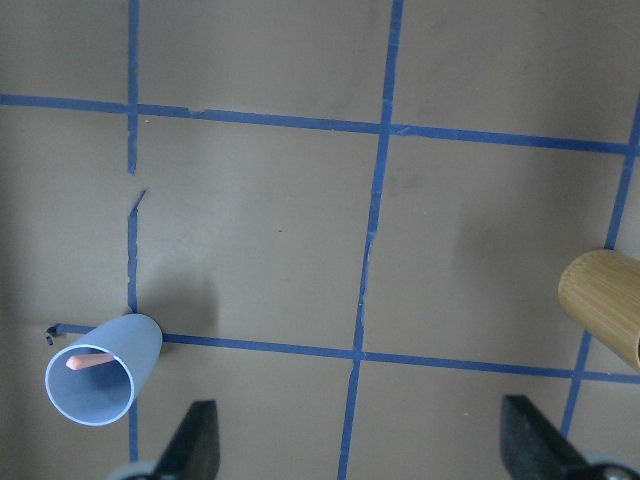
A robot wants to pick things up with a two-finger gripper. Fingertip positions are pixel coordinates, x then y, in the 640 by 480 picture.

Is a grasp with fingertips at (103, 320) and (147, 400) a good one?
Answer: Yes

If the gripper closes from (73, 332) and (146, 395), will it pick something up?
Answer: Yes

